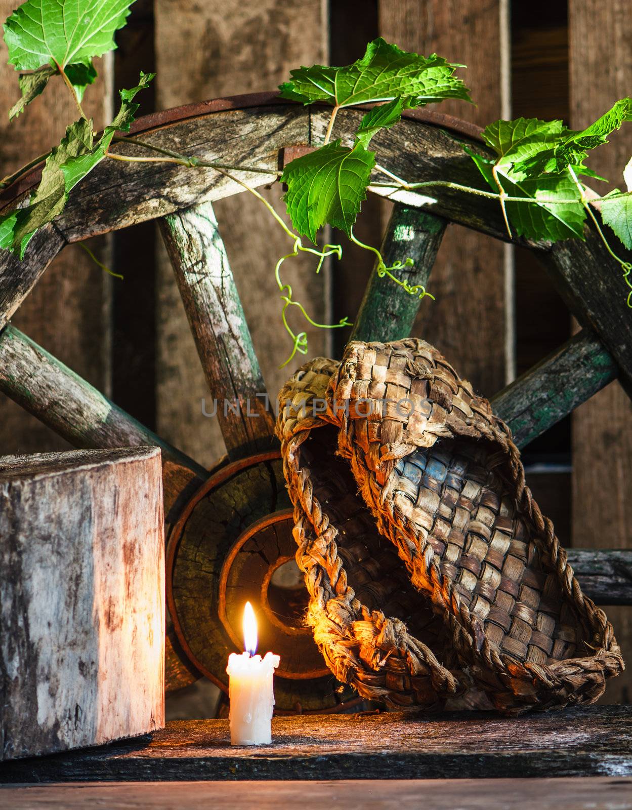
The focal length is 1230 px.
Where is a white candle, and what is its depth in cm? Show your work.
Pixel: (250, 689)
Endpoints: (248, 602), (252, 744)
Size in the image = √((252 - 248)² + (744 - 602)²) = 142 px
Actual size ≈ 8.3 cm
Distance = focal length · actual size / size in the image = 1230 · 8.3 / 142 = 71.9 cm
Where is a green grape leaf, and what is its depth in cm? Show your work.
Pixel: (378, 79)
Endpoints: (281, 85), (459, 79)
Size in the image = √((459 - 281)² + (85 - 79)²) = 178 px
Actual size ≈ 11.4 cm
Distance = focal length · actual size / size in the image = 1230 · 11.4 / 178 = 78.8 cm
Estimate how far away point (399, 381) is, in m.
0.765
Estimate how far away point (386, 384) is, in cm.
75.9
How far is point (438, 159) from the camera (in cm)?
85.6
